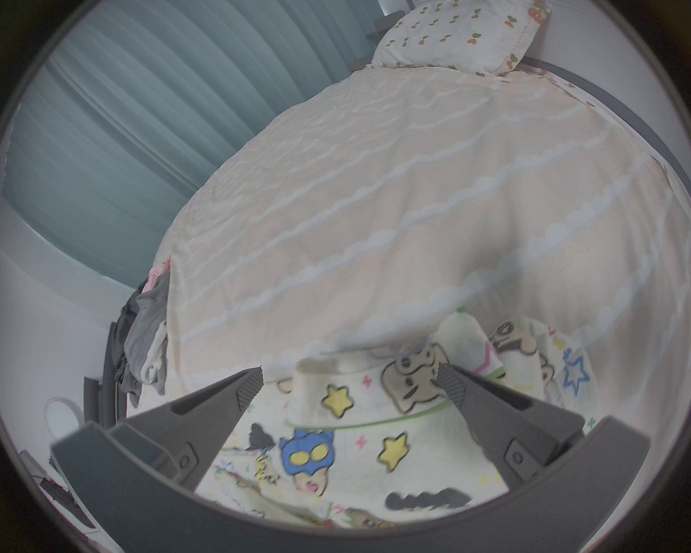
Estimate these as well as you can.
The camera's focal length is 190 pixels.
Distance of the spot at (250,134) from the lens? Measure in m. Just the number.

0.954

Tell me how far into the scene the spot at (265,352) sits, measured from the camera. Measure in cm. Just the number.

17.0

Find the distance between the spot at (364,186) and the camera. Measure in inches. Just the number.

8.1

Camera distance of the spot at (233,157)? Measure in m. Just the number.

0.751

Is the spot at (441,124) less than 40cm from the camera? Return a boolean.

True

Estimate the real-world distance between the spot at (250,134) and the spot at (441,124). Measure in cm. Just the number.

129.1

